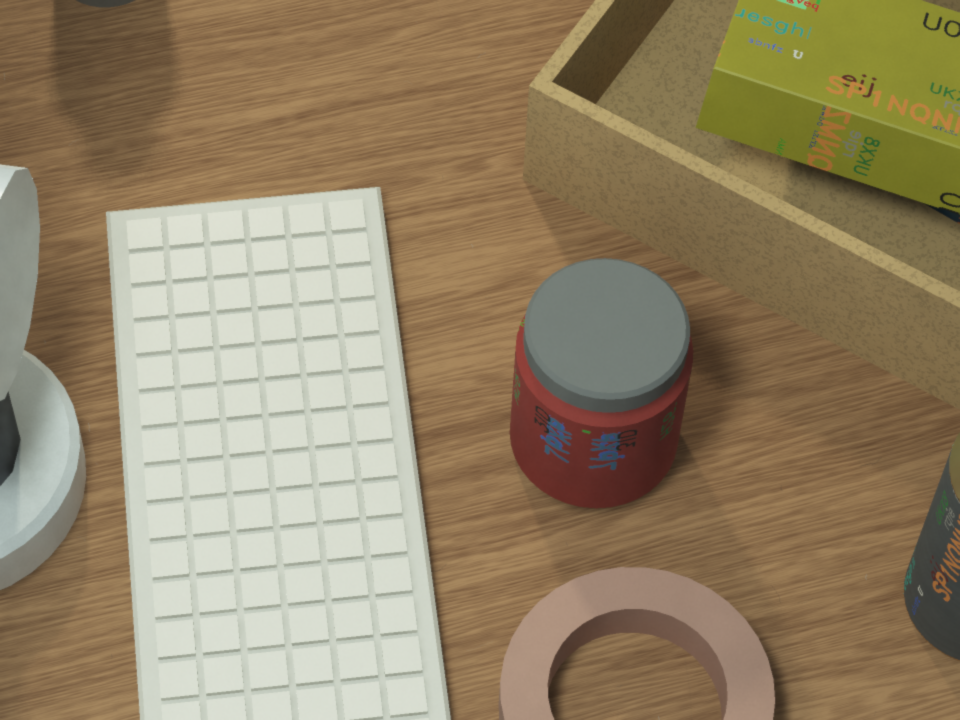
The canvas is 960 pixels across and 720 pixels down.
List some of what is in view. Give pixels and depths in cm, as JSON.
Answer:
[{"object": "jar", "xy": [600, 383], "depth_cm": 109.7}]

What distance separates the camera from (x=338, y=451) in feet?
3.843

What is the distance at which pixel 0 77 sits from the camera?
4.246 ft

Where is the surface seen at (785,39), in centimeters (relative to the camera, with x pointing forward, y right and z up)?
(119.6, 13.9, 14.6)

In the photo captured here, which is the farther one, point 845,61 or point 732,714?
point 845,61

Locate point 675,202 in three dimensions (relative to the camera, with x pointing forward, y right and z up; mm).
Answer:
(1212, 90, 73)

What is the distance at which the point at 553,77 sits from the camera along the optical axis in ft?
3.967

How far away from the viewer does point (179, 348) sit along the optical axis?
3.927ft

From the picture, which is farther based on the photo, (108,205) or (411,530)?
(108,205)

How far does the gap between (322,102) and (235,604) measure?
0.283 m

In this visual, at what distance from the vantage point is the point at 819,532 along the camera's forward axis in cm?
117.6

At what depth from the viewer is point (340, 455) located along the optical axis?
46.08 inches

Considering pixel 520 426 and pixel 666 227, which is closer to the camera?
pixel 520 426

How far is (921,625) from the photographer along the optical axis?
114.1cm

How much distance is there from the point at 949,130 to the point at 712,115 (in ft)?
0.350

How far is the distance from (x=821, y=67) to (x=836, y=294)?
103 mm

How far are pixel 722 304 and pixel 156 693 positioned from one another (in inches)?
12.83

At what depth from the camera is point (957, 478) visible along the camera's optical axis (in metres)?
1.054
